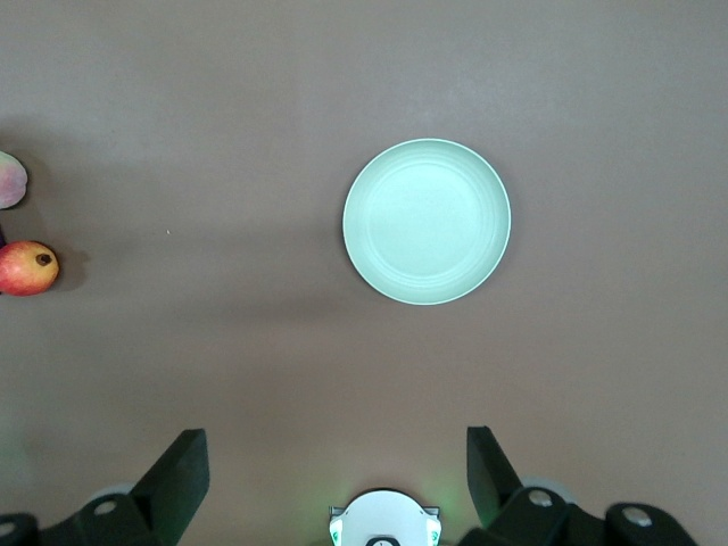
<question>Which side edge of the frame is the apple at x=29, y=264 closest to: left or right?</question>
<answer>left</answer>
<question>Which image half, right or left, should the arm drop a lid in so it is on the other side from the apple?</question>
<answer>right</answer>
